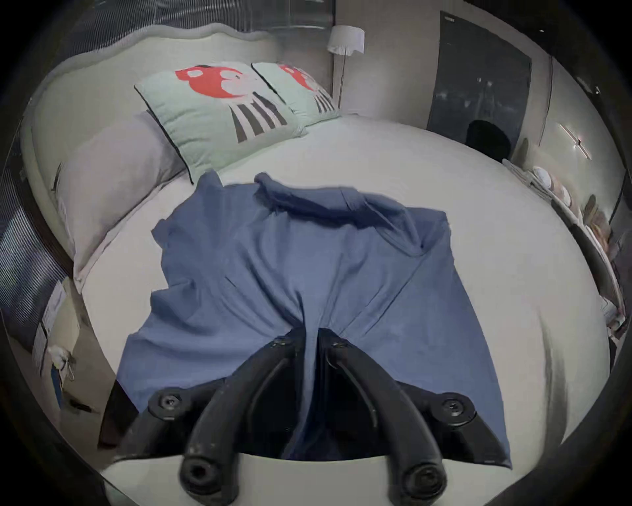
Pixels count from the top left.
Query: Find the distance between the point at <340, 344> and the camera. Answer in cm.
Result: About 8.5 cm
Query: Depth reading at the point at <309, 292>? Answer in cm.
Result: About 15.5 cm
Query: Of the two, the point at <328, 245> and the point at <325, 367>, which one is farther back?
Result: The point at <328, 245>
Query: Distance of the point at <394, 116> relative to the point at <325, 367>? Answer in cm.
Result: About 287.6 cm
